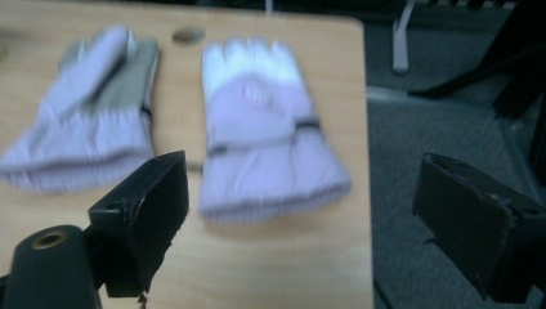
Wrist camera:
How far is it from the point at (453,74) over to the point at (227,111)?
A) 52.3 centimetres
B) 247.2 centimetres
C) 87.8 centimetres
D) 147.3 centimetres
D)
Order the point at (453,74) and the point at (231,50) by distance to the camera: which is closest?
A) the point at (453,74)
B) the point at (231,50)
B)
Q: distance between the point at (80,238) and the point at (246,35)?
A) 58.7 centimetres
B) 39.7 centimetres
B)
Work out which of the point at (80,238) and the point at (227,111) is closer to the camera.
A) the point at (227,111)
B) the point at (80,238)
B)
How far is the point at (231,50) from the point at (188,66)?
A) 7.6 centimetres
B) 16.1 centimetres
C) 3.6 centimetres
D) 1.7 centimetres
A)
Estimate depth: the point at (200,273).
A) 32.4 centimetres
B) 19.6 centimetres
B)
